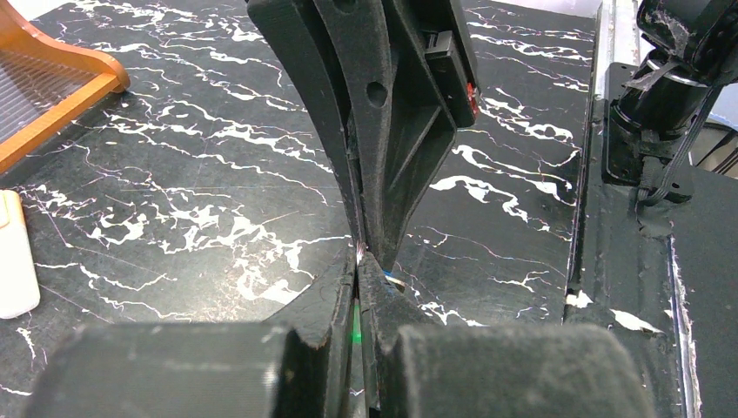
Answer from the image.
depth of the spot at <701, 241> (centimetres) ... 29.0
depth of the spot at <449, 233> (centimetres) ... 29.4
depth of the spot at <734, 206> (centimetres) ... 31.3
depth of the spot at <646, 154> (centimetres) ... 33.7
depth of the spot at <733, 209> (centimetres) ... 31.1
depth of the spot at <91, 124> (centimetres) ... 37.0
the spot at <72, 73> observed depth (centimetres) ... 39.6
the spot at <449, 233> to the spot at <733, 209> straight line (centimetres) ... 24.3
